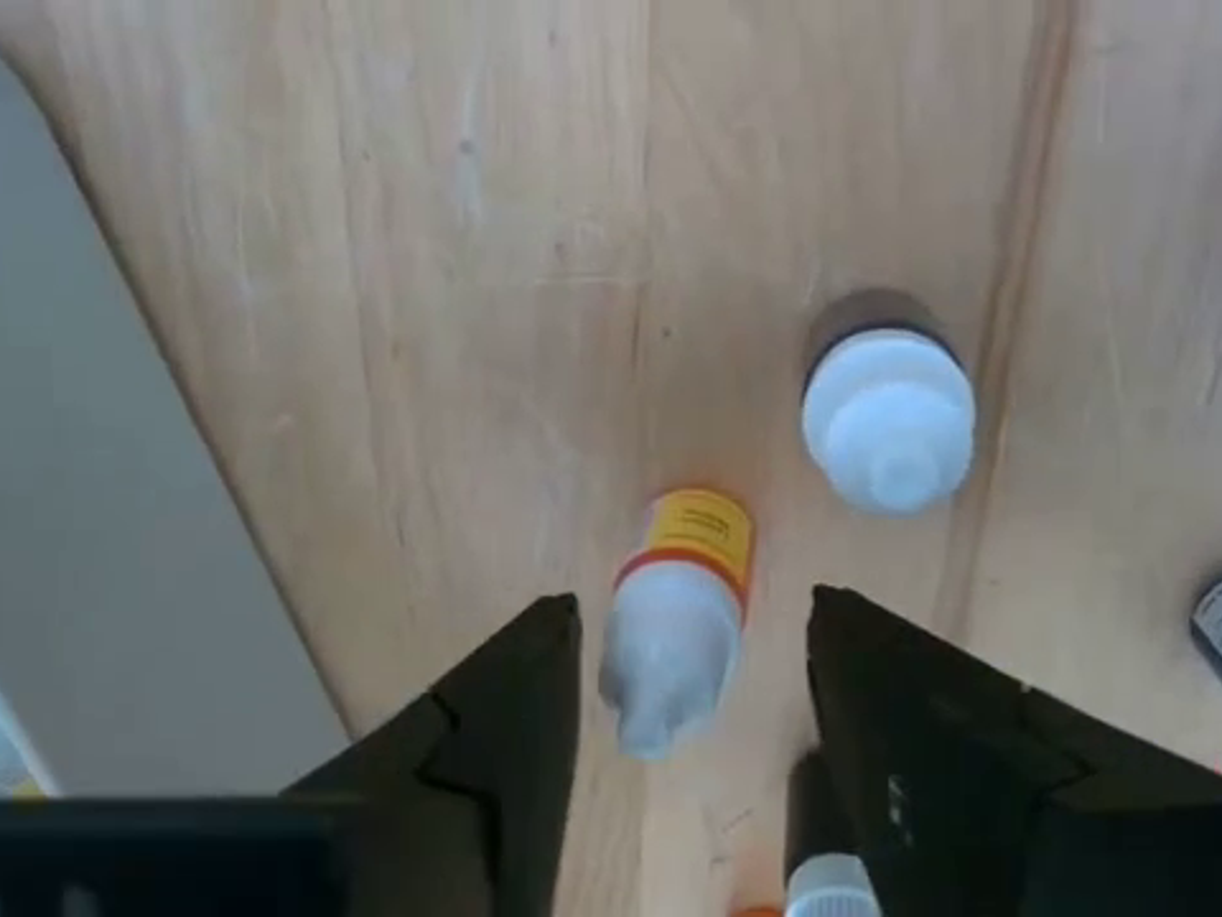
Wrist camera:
As a diptych made by cutting this image in two, which panel shows the white cap near (889, 408), right or left?
Answer: Right.
As the camera sees it, on which side, left or right, is the white cap near (889, 408) free to be touched without a sideways swipe also catching the small white-capped bottle near (686, 574)?
Answer: Right.
